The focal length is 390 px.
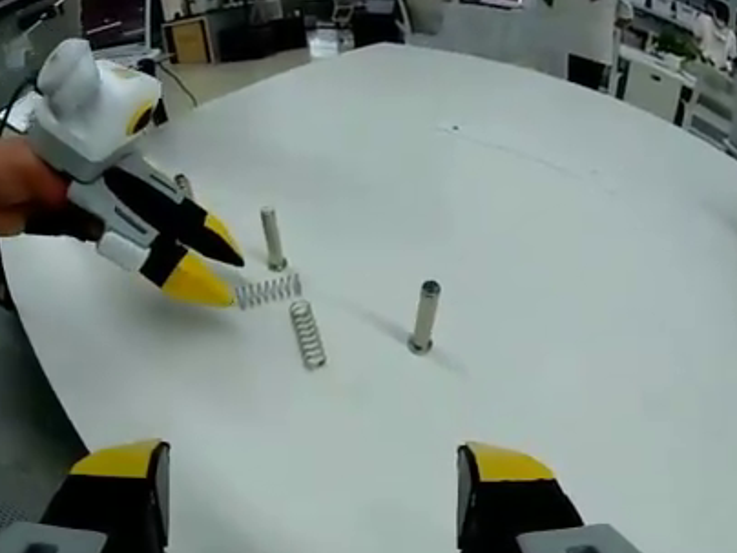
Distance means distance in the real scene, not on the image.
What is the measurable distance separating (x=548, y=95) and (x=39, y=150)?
890mm

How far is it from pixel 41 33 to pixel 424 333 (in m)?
6.620

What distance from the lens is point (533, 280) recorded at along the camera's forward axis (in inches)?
12.48

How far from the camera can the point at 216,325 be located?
278mm

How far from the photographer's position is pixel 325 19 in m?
4.714

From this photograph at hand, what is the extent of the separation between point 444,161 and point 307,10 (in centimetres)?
565.8

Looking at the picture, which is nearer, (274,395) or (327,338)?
(274,395)

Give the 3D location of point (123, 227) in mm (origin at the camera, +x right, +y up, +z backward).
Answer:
(-148, 31, -200)

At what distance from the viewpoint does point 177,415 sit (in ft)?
0.728

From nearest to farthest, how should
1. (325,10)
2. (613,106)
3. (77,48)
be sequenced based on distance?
(77,48) → (613,106) → (325,10)

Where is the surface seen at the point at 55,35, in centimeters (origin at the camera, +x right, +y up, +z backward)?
(-439.2, 368.0, -343.8)

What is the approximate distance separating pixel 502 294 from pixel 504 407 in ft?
0.336

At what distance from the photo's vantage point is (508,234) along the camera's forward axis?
1.188 feet

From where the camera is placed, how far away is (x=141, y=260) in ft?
0.690

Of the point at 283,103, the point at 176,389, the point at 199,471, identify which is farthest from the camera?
the point at 283,103

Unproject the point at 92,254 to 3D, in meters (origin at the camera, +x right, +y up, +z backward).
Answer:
(-0.298, 0.025, -0.343)

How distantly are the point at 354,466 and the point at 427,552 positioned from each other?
0.221ft

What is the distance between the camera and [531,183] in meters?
0.435

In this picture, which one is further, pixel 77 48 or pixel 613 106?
pixel 613 106

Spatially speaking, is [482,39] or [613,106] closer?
[613,106]

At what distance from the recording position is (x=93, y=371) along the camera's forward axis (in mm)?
239

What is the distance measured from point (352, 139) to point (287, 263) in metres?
0.264

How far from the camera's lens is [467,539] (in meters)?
0.073
